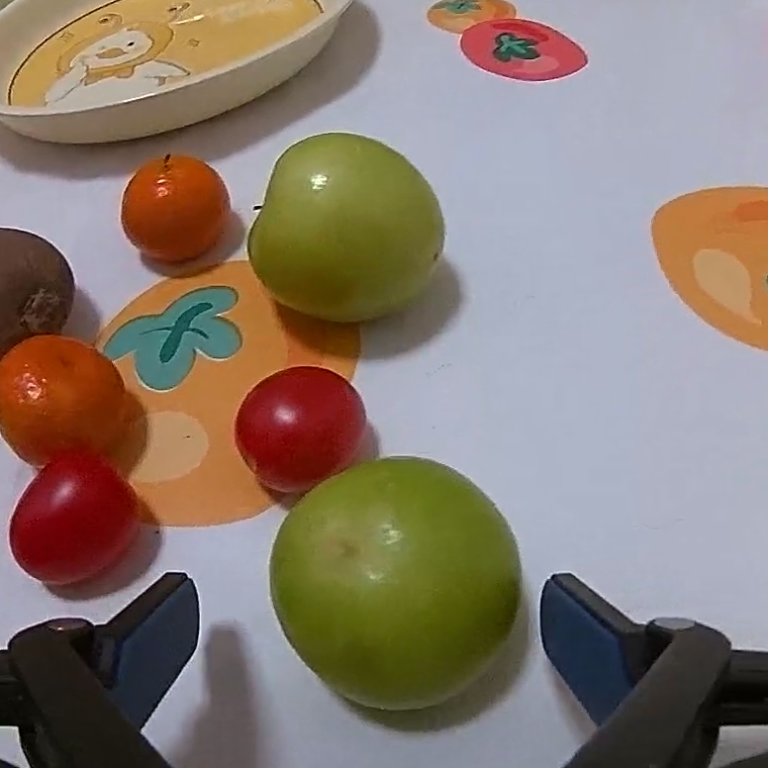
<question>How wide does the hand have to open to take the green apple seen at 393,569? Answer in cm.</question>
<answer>It measures about 5.0 centimetres.</answer>
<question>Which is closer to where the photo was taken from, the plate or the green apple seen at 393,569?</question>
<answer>The nearer one is the green apple.</answer>
